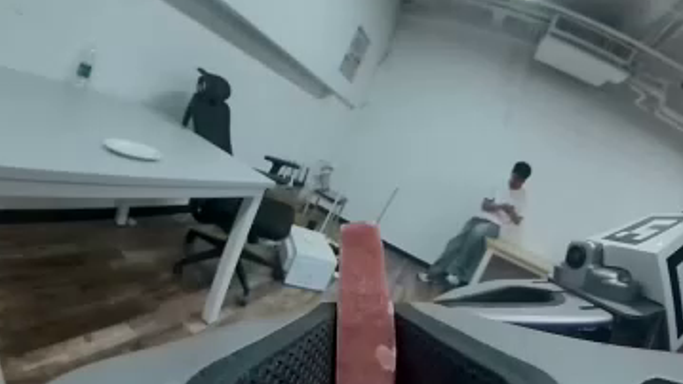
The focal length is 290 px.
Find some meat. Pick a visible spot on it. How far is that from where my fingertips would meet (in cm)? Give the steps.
Where the fingertips would meet: at (373, 298), depth ≈ 11.0 cm
Meat: at (366, 318), depth ≈ 9.9 cm
Ahead = object depth − fingertip depth = 9.9 − 11.0 = -1.1 cm
Right of the fingertips ≈ -0.4 cm
Down from the fingertips ≈ 0.3 cm
Total distance = √(ahead² + right² + down²) = √((-1.1)² + (-0.4)² + 0.3²) = 1.2 cm
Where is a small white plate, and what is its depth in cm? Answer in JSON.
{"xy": [132, 153], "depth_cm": 69.7}
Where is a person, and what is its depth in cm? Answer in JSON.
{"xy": [487, 223], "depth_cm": 268.6}
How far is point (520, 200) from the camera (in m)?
2.671
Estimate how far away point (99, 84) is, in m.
1.161
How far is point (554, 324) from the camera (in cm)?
12.1
